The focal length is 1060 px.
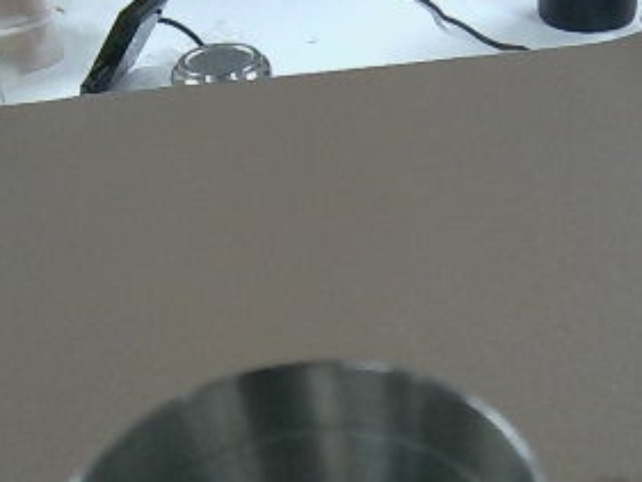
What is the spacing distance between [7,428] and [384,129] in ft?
0.632

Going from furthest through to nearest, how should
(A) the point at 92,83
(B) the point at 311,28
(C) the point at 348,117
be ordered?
(B) the point at 311,28, (A) the point at 92,83, (C) the point at 348,117

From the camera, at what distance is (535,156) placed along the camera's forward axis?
0.390m

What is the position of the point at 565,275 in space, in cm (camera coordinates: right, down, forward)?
(7.6, 1.0, 32.5)

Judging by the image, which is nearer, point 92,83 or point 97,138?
point 97,138

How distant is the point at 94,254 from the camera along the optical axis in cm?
36.2

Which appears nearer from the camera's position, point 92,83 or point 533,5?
point 92,83

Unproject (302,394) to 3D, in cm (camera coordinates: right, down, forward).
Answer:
(-0.2, 1.7, 11.7)

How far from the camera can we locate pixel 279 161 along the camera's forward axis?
1.325 ft

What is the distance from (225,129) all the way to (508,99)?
4.48 inches

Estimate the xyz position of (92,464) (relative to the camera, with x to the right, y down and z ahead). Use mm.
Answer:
(-23, 22, 108)

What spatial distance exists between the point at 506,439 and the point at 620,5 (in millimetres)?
694

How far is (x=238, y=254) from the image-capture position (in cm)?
35.4

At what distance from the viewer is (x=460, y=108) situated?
0.428 m

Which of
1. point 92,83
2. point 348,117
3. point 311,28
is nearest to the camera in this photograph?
point 348,117

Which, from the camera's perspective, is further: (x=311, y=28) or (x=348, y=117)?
(x=311, y=28)

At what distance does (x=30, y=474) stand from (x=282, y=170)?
0.161m

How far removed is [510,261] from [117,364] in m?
0.124

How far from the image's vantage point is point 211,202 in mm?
384

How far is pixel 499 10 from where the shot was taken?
798mm

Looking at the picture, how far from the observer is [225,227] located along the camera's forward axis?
368 mm

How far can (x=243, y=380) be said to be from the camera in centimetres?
11.6

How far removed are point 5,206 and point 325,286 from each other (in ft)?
0.429
